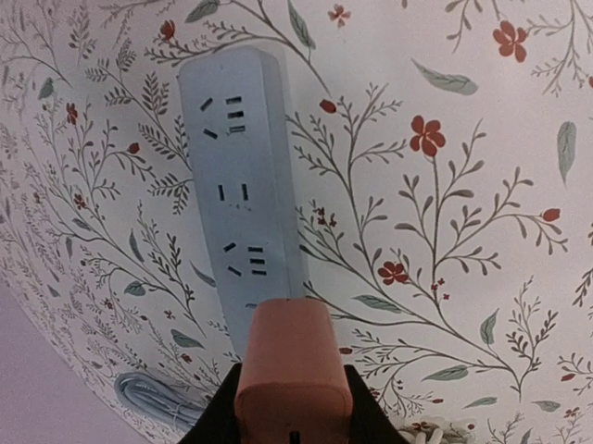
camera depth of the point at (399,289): 16 centimeters
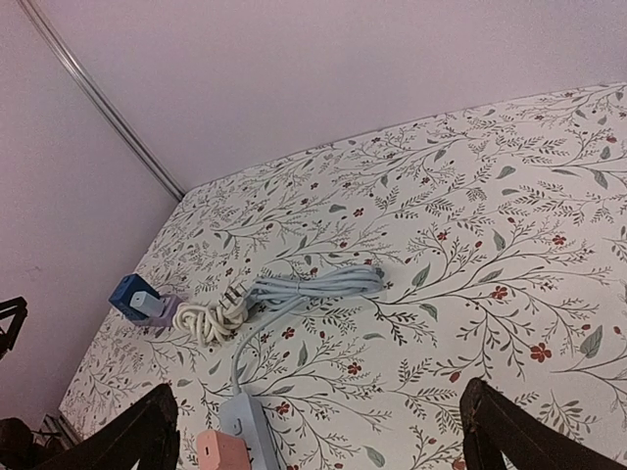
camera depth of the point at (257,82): 62 centimeters
